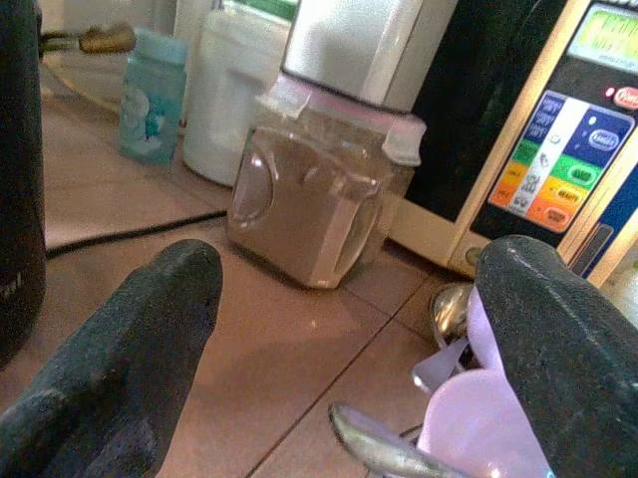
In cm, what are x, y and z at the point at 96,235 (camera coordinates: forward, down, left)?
(28.4, -0.2, 16.1)

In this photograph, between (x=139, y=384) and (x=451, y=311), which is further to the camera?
(x=451, y=311)

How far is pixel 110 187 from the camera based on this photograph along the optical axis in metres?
0.357

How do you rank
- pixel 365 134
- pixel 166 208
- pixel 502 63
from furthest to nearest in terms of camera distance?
pixel 166 208, pixel 502 63, pixel 365 134

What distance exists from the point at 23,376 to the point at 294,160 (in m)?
0.189

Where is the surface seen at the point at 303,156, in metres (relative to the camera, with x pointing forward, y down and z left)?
(0.270, -0.054, 0.012)

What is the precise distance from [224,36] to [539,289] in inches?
15.36

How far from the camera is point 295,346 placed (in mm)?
257

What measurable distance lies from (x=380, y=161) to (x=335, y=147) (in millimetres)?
32

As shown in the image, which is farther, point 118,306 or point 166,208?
point 166,208

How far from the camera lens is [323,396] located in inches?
8.96

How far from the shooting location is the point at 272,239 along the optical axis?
0.986 feet

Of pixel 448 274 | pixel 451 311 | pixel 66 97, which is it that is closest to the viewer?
pixel 451 311

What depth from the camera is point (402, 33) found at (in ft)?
0.761

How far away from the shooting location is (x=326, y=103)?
0.256m

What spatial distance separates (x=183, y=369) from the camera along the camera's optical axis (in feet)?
0.261

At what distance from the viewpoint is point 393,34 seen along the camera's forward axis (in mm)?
230

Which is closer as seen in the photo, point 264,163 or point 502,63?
point 264,163

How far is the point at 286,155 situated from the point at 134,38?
158 millimetres

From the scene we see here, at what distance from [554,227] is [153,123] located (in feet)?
1.264

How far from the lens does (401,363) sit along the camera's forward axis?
0.274 meters

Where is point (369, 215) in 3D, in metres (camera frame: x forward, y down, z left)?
(0.288, -0.016, -0.034)

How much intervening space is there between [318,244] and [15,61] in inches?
7.51
